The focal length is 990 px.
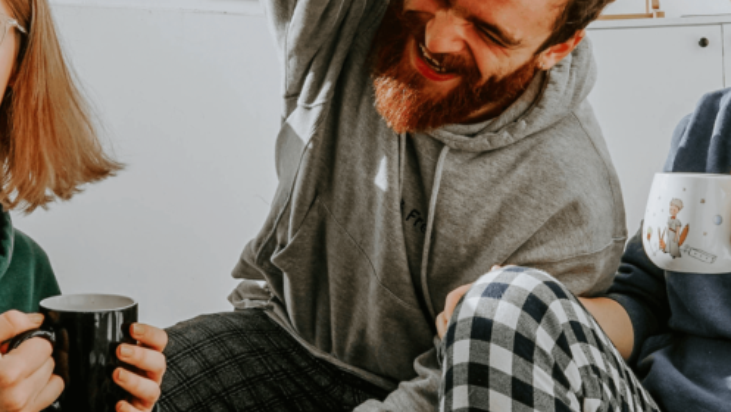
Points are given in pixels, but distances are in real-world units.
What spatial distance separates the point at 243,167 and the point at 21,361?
1.22m

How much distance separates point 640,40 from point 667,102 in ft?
0.66

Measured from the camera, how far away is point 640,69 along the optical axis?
295cm

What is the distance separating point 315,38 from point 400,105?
0.55 ft

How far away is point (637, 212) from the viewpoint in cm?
301

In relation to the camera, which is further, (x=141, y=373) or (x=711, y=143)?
(x=711, y=143)

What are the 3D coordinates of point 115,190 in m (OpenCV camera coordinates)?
(-0.43, -0.03, 1.70)

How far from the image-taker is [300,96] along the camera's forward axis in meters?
1.44

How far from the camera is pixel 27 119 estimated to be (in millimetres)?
1139

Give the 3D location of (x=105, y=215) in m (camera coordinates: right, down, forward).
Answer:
(-0.45, 0.02, 1.69)

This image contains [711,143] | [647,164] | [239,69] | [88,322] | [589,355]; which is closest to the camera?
[88,322]

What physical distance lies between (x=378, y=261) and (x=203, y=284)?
0.71 meters

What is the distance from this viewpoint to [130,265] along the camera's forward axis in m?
1.75

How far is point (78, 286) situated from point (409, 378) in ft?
1.92

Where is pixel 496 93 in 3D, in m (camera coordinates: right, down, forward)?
(0.18, -0.16, 1.38)

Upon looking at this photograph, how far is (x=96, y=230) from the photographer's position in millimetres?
1669

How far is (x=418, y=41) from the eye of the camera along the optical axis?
1.32 meters

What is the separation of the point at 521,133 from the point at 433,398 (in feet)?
1.26

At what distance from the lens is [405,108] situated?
1319mm

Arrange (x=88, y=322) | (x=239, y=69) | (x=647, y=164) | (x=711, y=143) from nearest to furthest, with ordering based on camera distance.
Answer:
(x=88, y=322) < (x=711, y=143) < (x=239, y=69) < (x=647, y=164)

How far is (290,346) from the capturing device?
4.80 feet

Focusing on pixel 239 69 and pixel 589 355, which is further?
pixel 239 69

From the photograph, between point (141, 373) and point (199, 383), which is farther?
point (199, 383)
